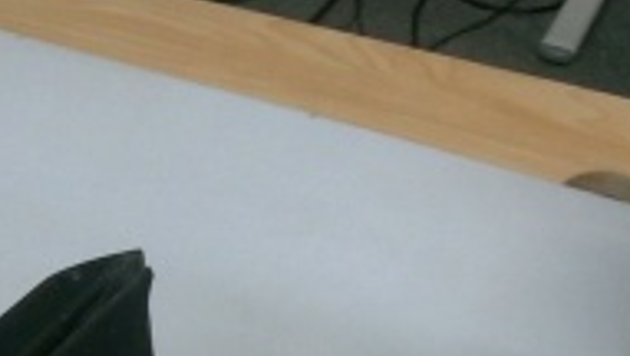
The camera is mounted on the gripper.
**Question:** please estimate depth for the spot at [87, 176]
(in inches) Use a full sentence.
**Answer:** Relative to the camera, the spot at [87, 176] sits at a depth of 14.2 inches.

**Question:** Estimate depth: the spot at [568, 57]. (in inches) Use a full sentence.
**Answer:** Seen from the camera, the spot at [568, 57] lies at a depth of 54.6 inches.

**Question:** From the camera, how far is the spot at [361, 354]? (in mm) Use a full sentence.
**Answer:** The spot at [361, 354] sits 273 millimeters from the camera.

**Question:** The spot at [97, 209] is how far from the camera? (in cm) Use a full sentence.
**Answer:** The spot at [97, 209] appears at a camera distance of 34.2 centimeters.

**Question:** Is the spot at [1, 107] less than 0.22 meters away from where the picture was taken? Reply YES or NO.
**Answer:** NO.

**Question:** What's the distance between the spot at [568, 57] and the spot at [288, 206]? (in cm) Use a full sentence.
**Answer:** The spot at [568, 57] and the spot at [288, 206] sit about 119.4 centimeters from each other.

